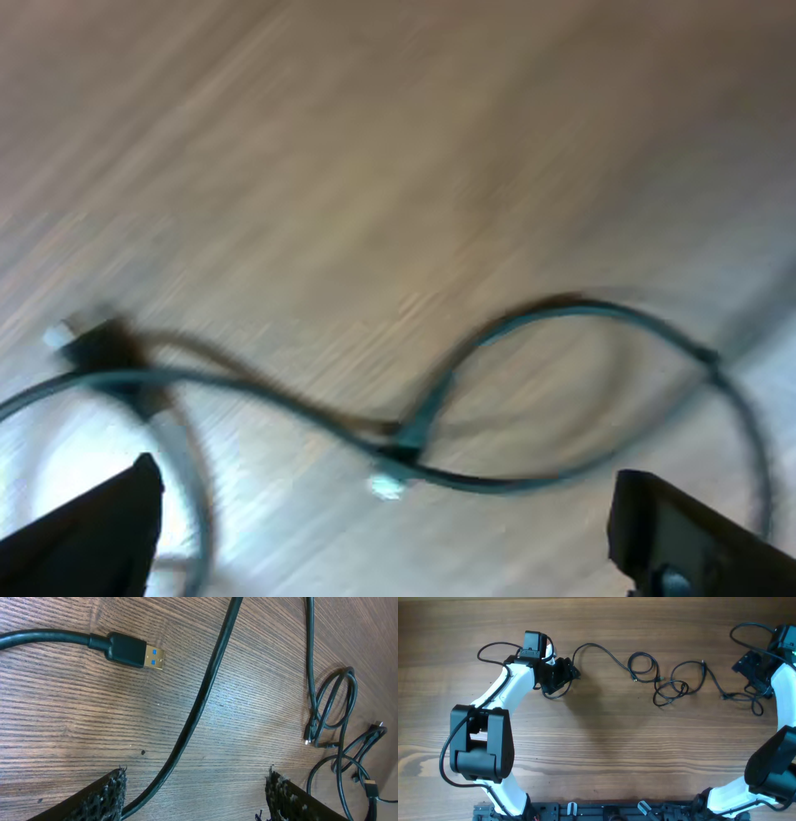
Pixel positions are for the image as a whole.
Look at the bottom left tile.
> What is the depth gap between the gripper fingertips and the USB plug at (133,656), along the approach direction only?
about 3.8 cm
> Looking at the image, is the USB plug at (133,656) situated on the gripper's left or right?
left
